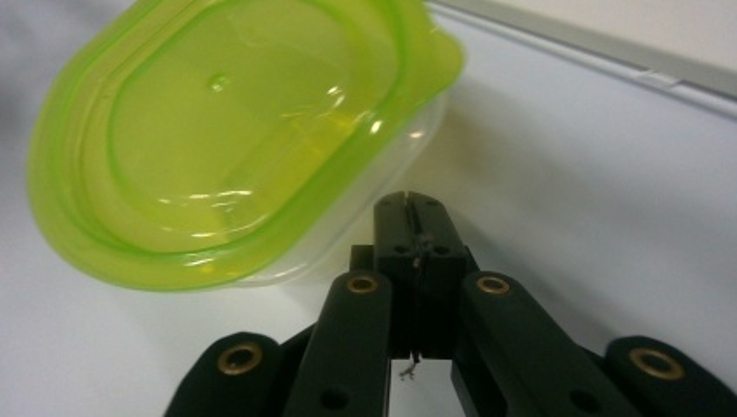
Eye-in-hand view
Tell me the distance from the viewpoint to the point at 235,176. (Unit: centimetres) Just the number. 14.2
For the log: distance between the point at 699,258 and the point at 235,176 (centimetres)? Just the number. 14.9
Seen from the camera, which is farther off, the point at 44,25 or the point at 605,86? point at 44,25
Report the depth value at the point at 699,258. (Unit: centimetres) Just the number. 10.3
